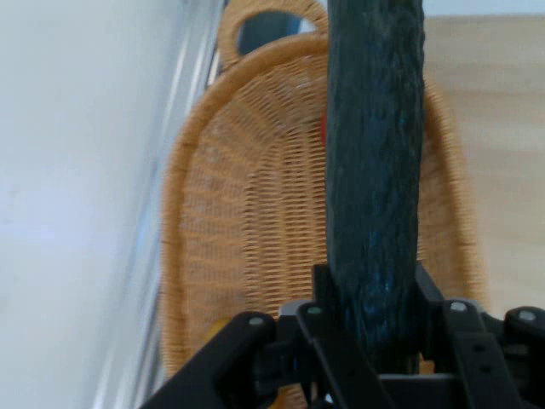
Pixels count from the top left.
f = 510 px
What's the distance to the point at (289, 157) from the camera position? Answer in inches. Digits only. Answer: 19.8
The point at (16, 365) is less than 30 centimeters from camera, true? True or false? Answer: false
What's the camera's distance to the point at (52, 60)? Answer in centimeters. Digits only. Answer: 55.1
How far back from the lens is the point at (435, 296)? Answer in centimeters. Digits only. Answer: 14.7
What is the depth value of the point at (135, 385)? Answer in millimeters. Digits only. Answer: 549
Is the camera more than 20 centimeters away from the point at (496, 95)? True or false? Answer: true
